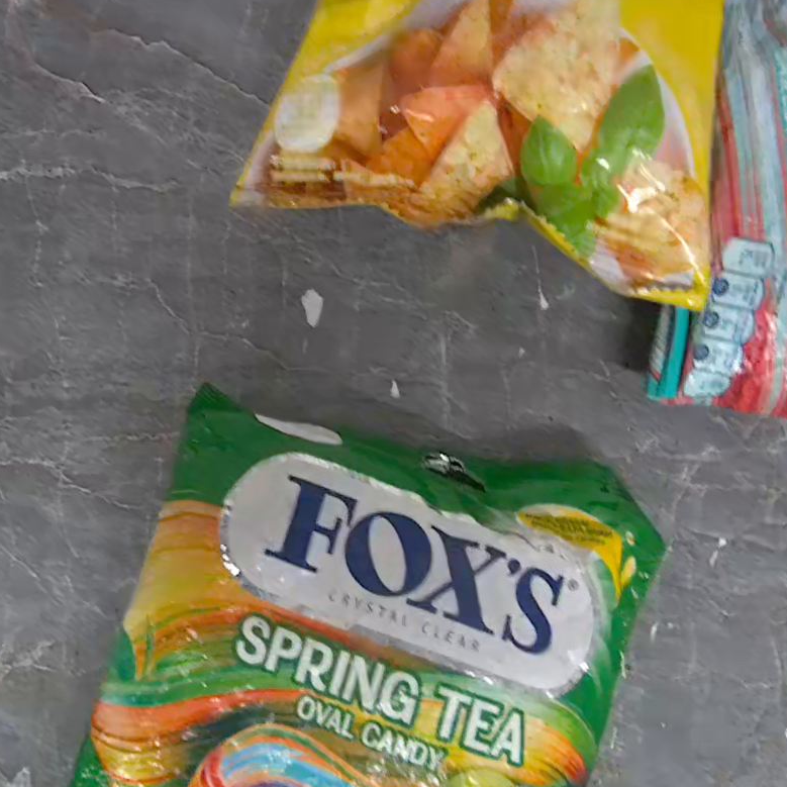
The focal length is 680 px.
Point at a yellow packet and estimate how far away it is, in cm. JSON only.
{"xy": [501, 77], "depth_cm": 16.7}
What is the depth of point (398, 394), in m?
0.204
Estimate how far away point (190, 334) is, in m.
0.203
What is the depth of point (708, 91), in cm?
16.7
